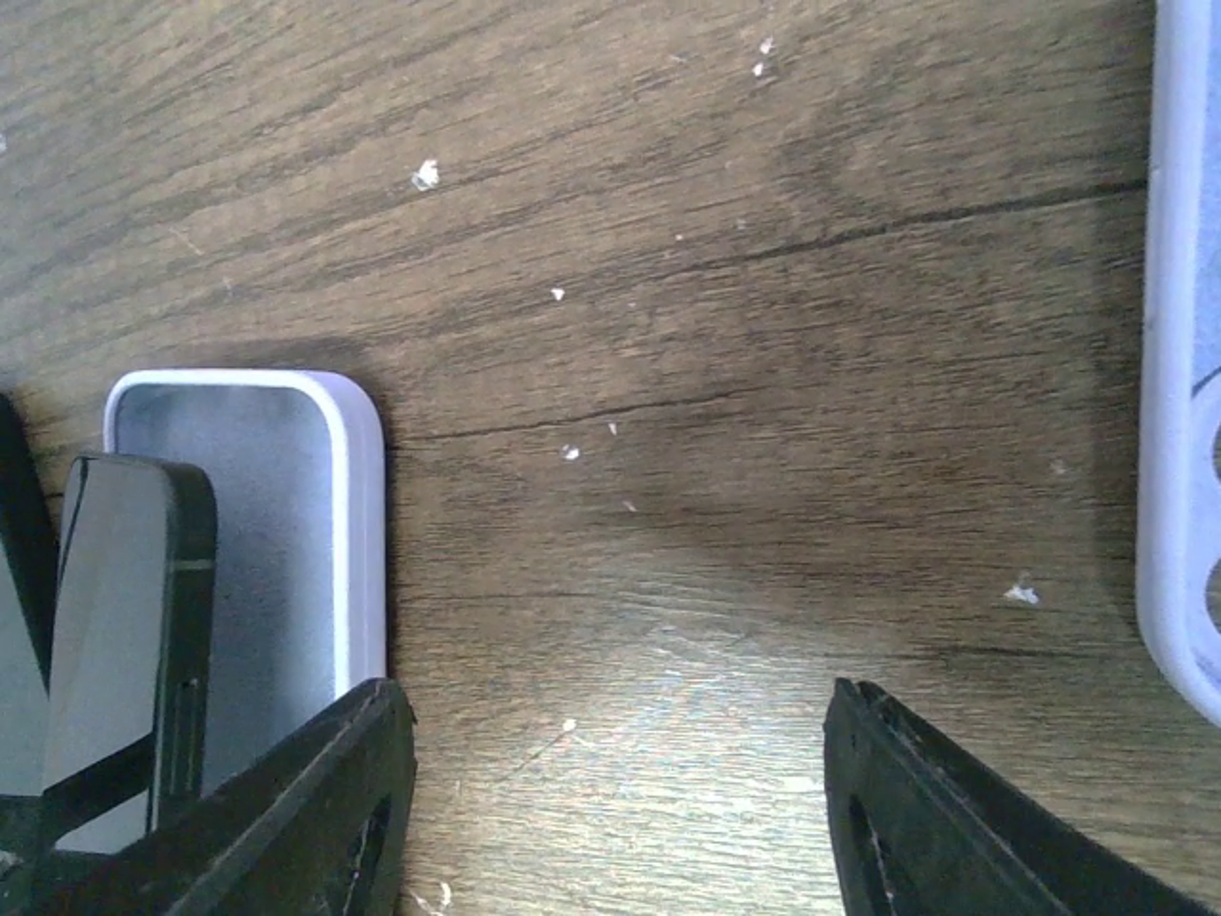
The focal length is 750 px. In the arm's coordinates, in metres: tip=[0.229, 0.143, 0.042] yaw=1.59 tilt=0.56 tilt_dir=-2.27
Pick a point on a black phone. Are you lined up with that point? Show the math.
Black phone: pixel (138, 529)
Spot straight below the gripper: (699, 653)
Offset right in the picture ≈ -0.096 m
Offset up in the picture ≈ 0.018 m
Picture right, in the arm's axes = (cos(yaw), sin(yaw)) = (cos(1.59), sin(1.59)) = (-0.019, 1.000)
Picture up, in the arm's axes = (-sin(yaw), cos(yaw)) = (-1.000, -0.019)
Move = offset right · picture right + offset up · picture up = -0.096 · (-0.019, 1.000) + 0.018 · (-1.000, -0.019) = (-0.016, -0.096) m
Goal = tip + move = (0.229, 0.143) + (-0.016, -0.096) = (0.213, 0.047) m
Distance to move = √((-0.016)² + (-0.096)²) = 0.097 m
Lined up (within 0.02 m)? 0.097 ≥ 0.02, so no
